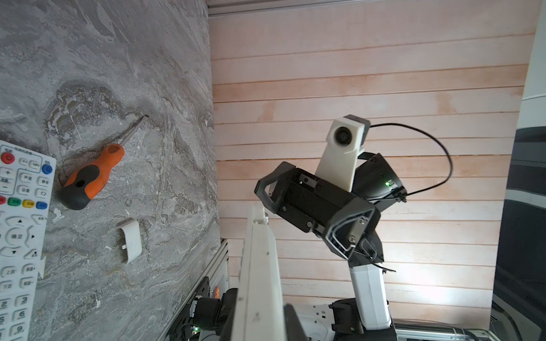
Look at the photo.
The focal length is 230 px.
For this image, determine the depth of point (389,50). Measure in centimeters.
73.5 cm.
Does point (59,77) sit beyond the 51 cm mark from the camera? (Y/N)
N.
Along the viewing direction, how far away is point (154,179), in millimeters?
398 mm.
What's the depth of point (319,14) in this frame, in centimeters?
73.8 cm.
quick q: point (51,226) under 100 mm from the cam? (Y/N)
N.
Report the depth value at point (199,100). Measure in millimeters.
613 mm.
